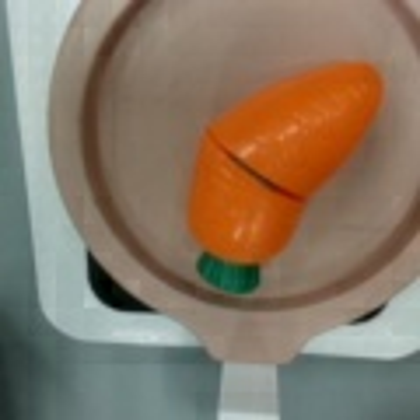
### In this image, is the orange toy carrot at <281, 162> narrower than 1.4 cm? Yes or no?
no

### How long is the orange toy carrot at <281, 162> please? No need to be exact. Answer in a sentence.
The longest visible dimension of the orange toy carrot at <281, 162> is 6 cm.

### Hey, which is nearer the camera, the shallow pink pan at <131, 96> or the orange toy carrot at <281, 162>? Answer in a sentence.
Comparing the shallow pink pan at <131, 96> with the orange toy carrot at <281, 162>, the nearer to the camera is the orange toy carrot.

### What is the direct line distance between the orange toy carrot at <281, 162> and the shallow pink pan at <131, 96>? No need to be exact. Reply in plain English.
Straight-line distance, the orange toy carrot at <281, 162> to the shallow pink pan at <131, 96>: 6 cm.

